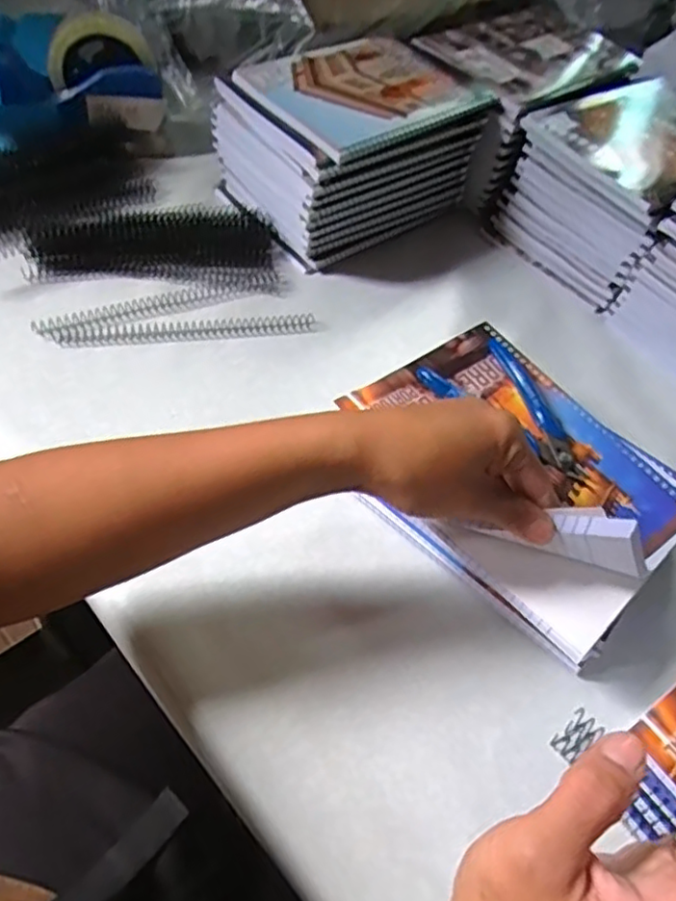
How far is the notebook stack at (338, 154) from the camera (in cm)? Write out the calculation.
Endpoints: (212, 112), (497, 112)
True span: about 27.3 cm
Span in the image = 497 - 212 = 285 px
Focal length: about 630 px
Depth = focal length * true span / span in the image = 630 * 27.3 / 285 = 60.3 cm
